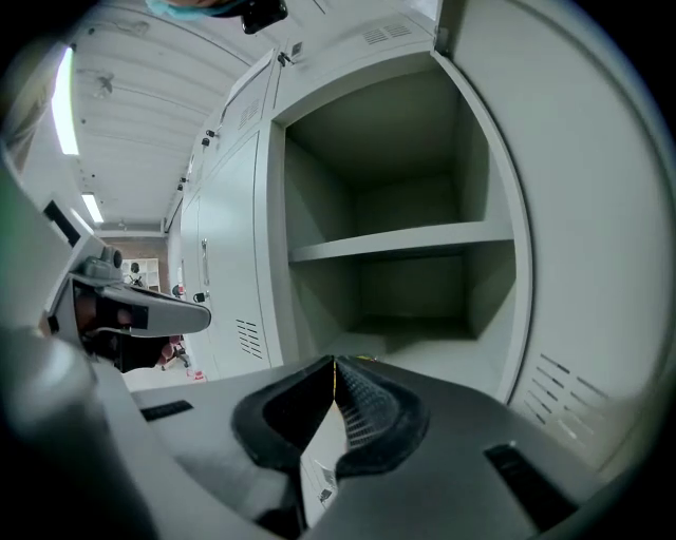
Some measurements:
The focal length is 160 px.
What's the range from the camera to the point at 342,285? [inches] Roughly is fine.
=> 16 inches
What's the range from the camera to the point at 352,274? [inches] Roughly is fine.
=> 18 inches
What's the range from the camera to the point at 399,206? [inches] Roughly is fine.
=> 18 inches
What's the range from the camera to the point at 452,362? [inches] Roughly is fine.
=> 9 inches
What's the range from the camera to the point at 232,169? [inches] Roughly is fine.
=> 9 inches
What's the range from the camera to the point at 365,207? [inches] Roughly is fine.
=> 20 inches
